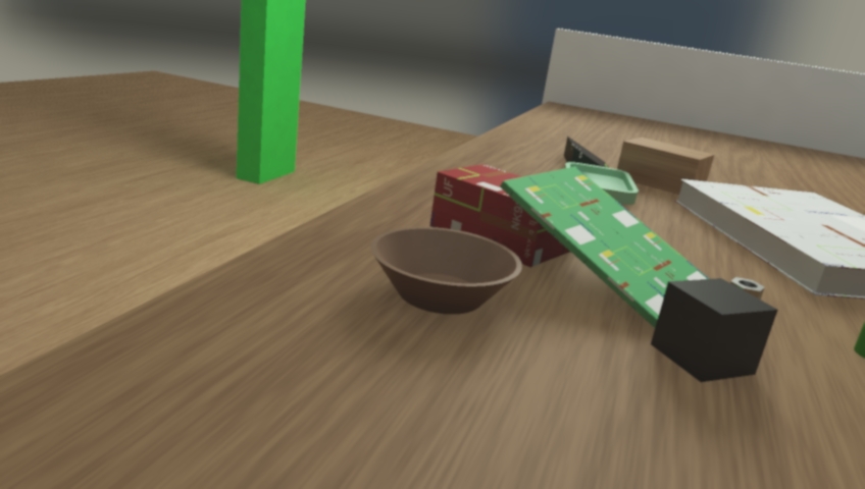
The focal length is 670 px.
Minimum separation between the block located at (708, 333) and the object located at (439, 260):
3.1 in
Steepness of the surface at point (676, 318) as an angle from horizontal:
90°
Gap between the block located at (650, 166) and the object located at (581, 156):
0.2 in
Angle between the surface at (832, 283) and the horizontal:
90°
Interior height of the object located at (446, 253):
0.9 in
